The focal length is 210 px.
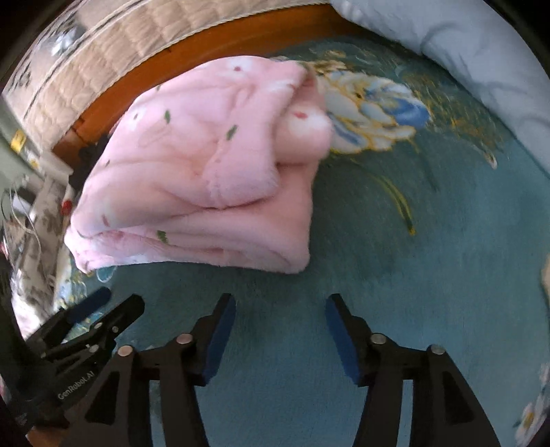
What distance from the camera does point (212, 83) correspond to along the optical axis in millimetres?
150

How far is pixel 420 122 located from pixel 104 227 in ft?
1.043

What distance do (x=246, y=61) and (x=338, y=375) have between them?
0.859ft

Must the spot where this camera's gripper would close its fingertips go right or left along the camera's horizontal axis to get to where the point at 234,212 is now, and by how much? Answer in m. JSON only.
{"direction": "left", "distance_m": 0.025}

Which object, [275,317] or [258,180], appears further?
[275,317]

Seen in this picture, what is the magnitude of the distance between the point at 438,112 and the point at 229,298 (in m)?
0.302

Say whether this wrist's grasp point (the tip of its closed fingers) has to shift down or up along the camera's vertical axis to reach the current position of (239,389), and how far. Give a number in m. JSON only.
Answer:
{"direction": "down", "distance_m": 0.061}

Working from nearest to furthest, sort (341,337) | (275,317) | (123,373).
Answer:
(123,373) → (341,337) → (275,317)

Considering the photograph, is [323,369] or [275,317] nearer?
[323,369]

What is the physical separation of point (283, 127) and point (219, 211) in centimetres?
6.0

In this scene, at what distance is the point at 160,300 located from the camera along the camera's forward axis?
152 mm

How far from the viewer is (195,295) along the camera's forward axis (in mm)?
147

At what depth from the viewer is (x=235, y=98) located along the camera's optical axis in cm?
12.7

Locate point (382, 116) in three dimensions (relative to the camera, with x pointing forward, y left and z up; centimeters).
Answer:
(18.4, -11.5, 13.7)

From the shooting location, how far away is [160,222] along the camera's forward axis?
12.1 cm

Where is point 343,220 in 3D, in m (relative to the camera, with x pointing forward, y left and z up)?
(0.145, -0.046, 0.014)

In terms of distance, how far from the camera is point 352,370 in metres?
0.066

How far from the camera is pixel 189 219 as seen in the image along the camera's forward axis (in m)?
0.117

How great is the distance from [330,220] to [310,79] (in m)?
0.122

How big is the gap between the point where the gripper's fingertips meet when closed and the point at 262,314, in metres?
0.016

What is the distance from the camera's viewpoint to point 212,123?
13.2cm

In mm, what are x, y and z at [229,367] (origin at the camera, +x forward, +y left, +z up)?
(120, 32, -85)

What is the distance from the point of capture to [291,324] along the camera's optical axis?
0.407 feet

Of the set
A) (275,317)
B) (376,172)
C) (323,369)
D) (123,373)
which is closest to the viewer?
(123,373)

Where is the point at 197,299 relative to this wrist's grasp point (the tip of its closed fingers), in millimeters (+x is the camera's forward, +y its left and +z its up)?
(16, 61, -8)

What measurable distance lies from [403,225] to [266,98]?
12.6 cm

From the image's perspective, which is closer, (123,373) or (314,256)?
(123,373)
